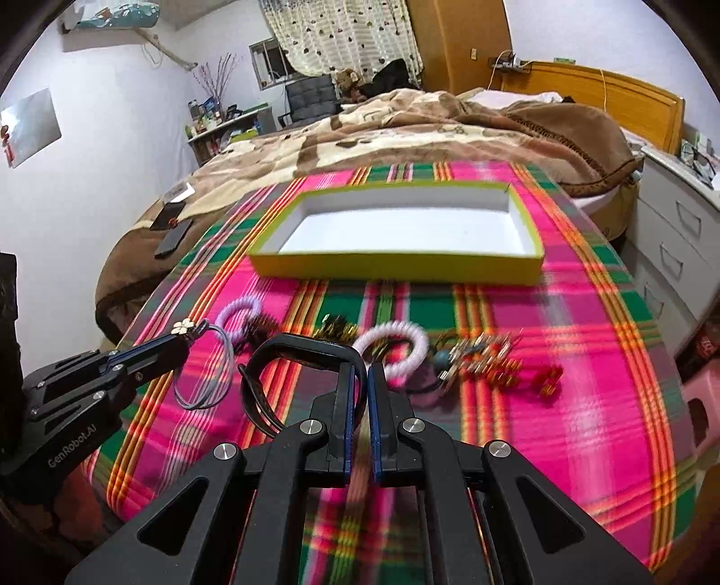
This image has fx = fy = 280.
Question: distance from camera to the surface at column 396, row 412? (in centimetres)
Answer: 8.8cm, roughly.

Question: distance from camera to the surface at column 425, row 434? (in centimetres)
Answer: 7.4cm, roughly.

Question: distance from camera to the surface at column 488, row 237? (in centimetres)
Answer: 26.3cm, roughly.

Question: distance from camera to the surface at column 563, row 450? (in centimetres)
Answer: 11.4cm, roughly.

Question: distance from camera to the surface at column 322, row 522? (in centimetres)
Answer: 11.7cm, roughly.

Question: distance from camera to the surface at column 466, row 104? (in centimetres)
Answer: 112.5cm, roughly.

